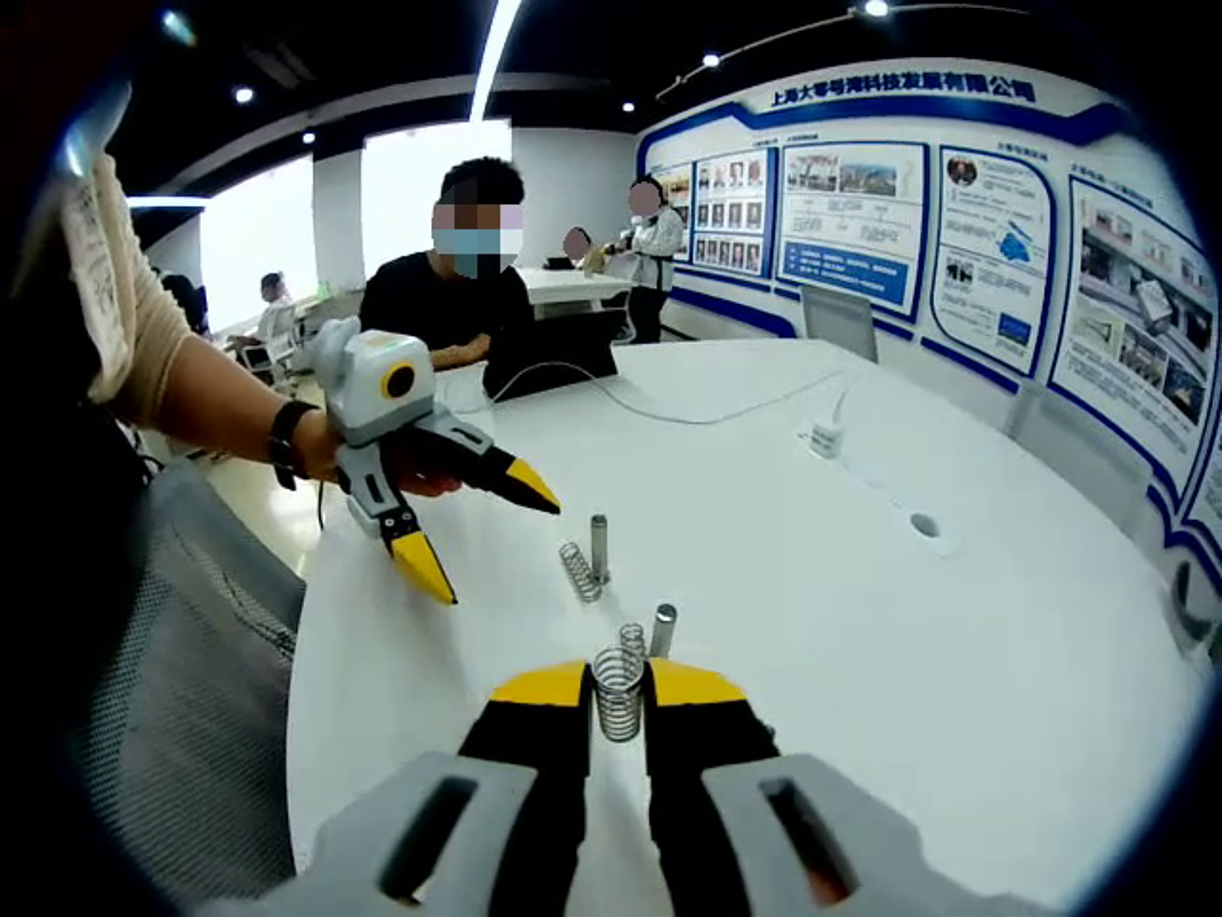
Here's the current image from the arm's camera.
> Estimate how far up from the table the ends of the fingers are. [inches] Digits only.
4.3
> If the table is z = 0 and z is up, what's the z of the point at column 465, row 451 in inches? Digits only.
3.7
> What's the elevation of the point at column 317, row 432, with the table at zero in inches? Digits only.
4.7
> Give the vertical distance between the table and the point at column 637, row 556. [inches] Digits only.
0.0
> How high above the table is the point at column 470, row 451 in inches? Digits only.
3.7
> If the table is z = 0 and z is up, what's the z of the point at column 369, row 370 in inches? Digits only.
6.6
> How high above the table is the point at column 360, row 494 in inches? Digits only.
4.0
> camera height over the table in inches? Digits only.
9.0
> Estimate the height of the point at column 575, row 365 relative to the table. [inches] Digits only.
1.2
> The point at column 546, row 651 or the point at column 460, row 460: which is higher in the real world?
point at column 460, row 460
